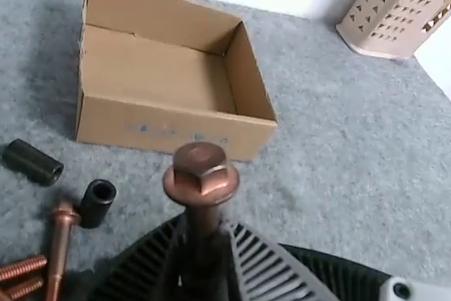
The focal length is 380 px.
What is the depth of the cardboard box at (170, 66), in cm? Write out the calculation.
Actual span ≈ 15.8 cm
Edge pixels: (80, 57), (260, 76)
Apparent span = sqrt((260 - 80)^2 + (76 - 57)^2) = 181 px
Distance = focal length * actual span / apparent span = 380 * 15.8 / 181 = 33.2 cm
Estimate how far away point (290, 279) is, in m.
0.095
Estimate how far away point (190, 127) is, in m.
0.284
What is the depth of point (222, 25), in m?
0.384
